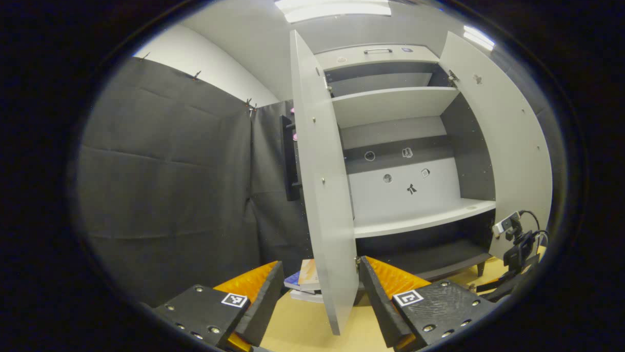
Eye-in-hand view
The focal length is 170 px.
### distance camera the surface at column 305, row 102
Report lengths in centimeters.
20.8cm

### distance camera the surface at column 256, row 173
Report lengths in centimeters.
108.9cm

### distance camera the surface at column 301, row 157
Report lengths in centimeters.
18.5cm

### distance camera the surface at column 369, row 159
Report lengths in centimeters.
69.6cm

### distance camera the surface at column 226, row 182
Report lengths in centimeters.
90.8cm

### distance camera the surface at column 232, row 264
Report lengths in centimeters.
72.1cm

